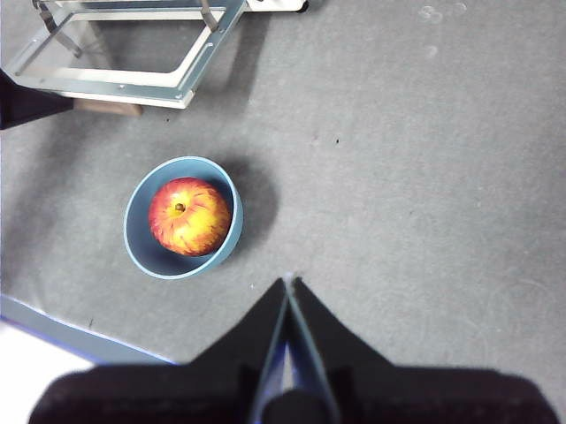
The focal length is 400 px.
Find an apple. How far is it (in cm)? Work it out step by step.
Location: (189, 215)
Edges: (175, 252), (203, 181)
Size in the image = sqrt((203 - 175)^2 + (252 - 181)^2) = 76 px
Real size ≈ 7.1 cm
Distance = focal length * real size / size in the image = 400 * 7.1 / 76 = 37.4 cm
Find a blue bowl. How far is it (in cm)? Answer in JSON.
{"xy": [160, 262], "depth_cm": 39.0}
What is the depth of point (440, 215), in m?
0.357
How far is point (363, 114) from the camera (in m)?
0.409
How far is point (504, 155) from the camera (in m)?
0.354
